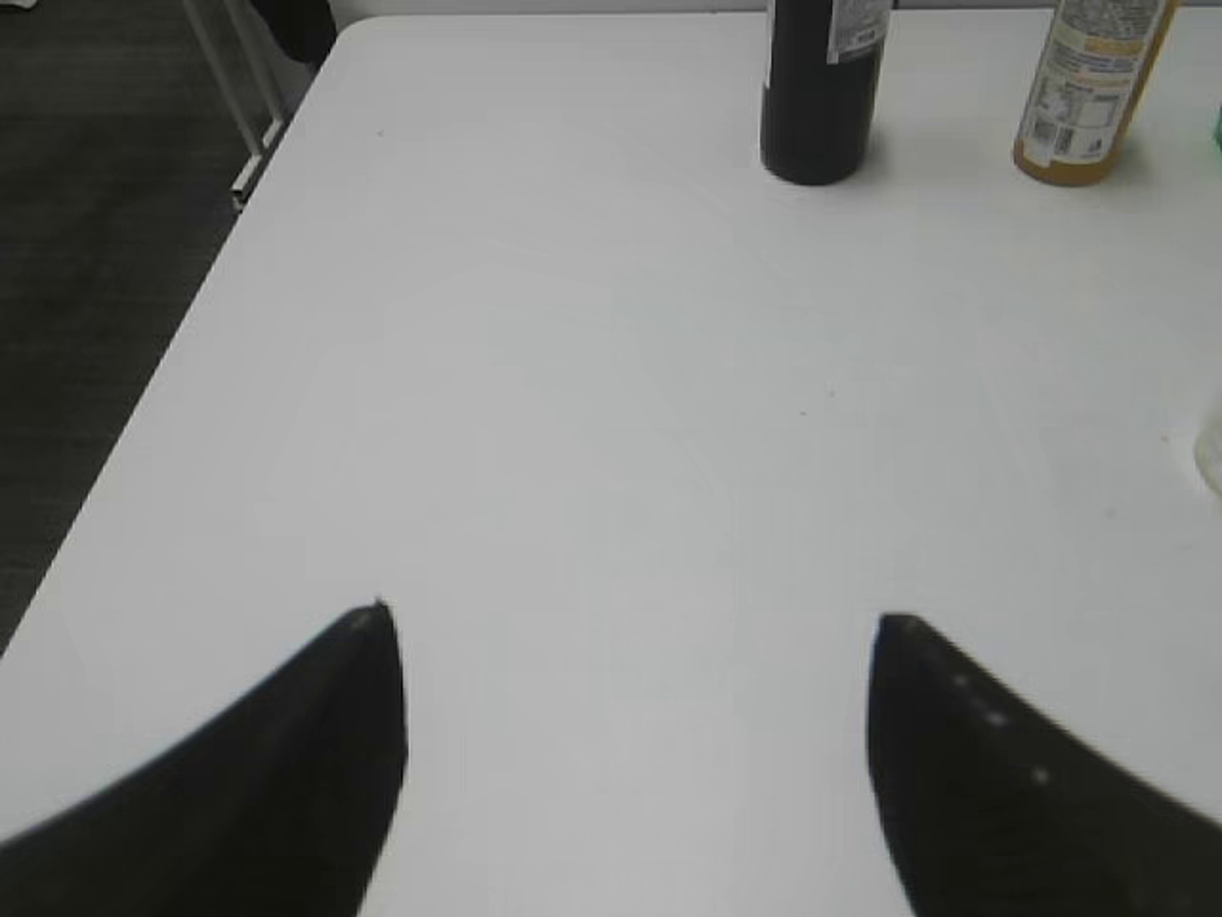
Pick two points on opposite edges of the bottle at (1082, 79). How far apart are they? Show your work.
Actual size ≈ 5.0 cm
Edge pixels: (1039, 63), (1137, 101)
Size in the image = √((1137 - 1039)² + (101 - 63)²) = 105 px
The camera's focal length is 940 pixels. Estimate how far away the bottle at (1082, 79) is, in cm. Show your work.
Distance from the camera = focal length × actual size / size in the image = 940 × 5.0 / 105 = 44.8 cm
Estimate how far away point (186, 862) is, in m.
0.068
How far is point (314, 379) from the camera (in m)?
0.463
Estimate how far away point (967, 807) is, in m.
0.089
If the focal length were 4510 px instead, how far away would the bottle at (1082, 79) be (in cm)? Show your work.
Distance from the camera = focal length × actual size / size in the image = 4510 × 5.0 / 105 = 214.8 cm
